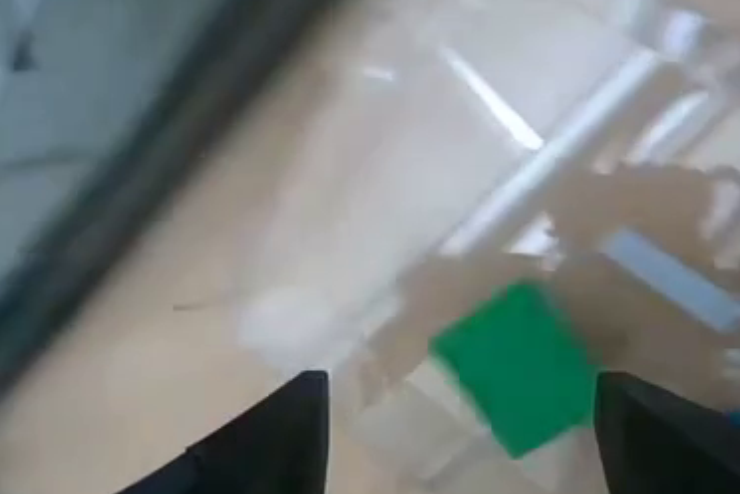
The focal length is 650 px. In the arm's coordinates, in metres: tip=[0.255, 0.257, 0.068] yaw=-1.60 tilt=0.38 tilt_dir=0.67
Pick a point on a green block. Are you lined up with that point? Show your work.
Green block: pixel (512, 353)
Spot straight below the gripper: (495, 364)
Gap right in the picture ≈ 0.004 m
Gap up in the picture ≈ 0.002 m
Picture right, in the arm's axes = (cos(yaw), sin(yaw)) = (cos(-1.60), sin(-1.60)) = (-0.029, -1.000)
Picture up, in the arm's axes = (-sin(yaw), cos(yaw)) = (1.000, -0.029)
Move = gap right × picture right + gap up × picture up = 0.004 × (-0.029, -1.000) + 0.002 × (1.000, -0.029) = (0.002, -0.004) m
Goal = tip + move = (0.255, 0.257) + (0.002, -0.004) = (0.257, 0.253) m
Length of the move = √(0.002² + (-0.004)²) = 0.004 m
Lined up (within 0.02 m)? 0.004 < 0.02, so yes
